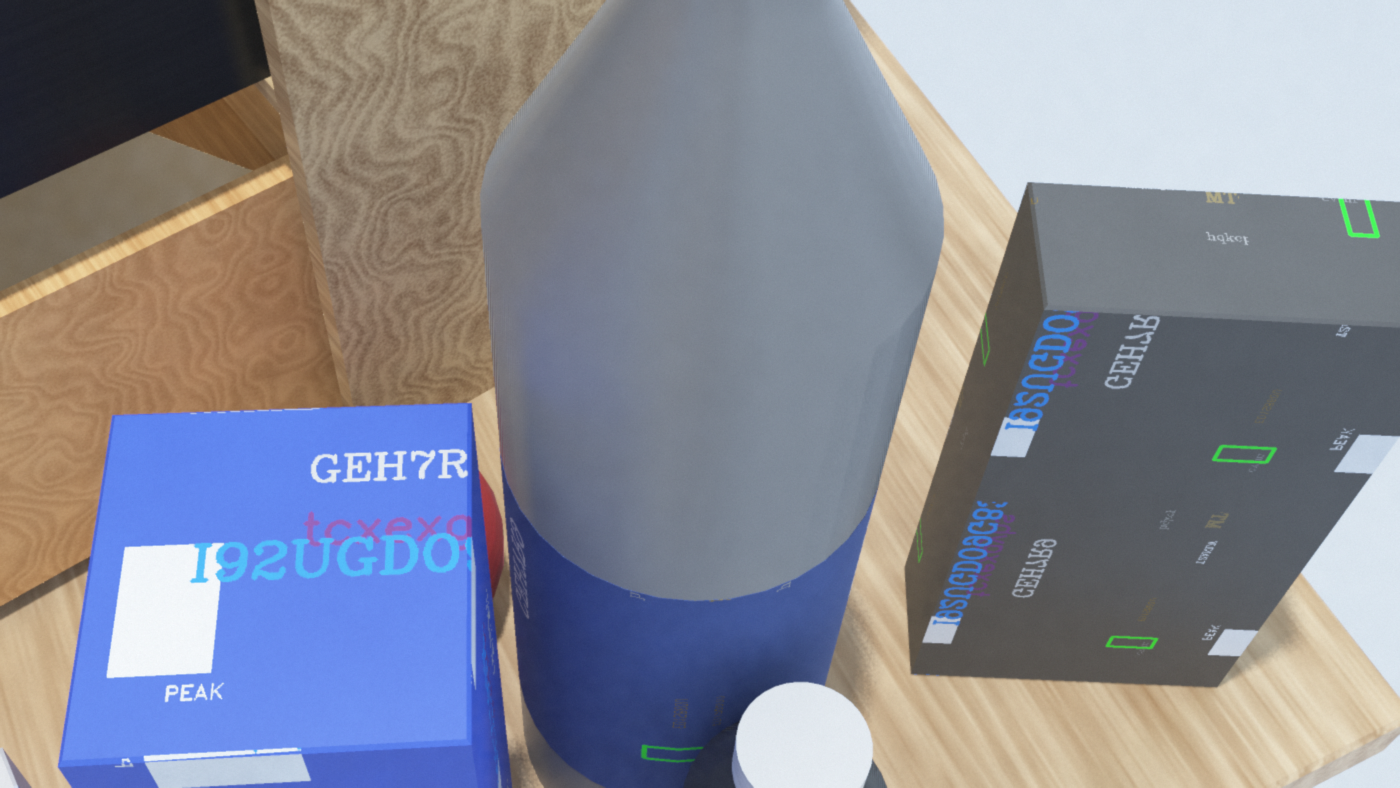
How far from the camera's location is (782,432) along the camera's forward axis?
29.7 cm

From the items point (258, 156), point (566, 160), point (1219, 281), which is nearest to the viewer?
point (566, 160)

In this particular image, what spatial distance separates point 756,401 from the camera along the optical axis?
0.29m

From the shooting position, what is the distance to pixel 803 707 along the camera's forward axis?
1.180 ft

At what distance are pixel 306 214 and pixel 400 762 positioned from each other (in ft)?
0.69

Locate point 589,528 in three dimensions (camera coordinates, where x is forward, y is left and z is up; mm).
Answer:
(332, 23, -28)

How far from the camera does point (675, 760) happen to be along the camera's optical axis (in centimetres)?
41.5

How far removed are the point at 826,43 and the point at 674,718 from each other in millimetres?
191

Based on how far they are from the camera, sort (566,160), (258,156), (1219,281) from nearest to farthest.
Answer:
1. (566,160)
2. (1219,281)
3. (258,156)

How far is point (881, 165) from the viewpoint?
0.919 ft

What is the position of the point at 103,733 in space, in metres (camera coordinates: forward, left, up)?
(0.273, 0.100, -0.057)

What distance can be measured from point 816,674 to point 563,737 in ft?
0.23

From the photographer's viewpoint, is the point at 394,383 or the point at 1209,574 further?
the point at 394,383

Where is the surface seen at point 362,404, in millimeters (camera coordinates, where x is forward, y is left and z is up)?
(520, 108, -3)

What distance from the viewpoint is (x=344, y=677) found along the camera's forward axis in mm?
281

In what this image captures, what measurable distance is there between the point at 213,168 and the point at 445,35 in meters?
0.18

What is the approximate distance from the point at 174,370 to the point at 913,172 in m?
0.27

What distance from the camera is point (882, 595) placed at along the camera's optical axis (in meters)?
0.52

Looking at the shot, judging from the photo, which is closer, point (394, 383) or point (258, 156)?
point (394, 383)

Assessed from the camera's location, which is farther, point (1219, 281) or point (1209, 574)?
point (1209, 574)

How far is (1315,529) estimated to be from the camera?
1.416 feet

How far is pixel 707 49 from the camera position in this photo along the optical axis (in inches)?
10.06

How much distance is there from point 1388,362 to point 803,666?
154mm
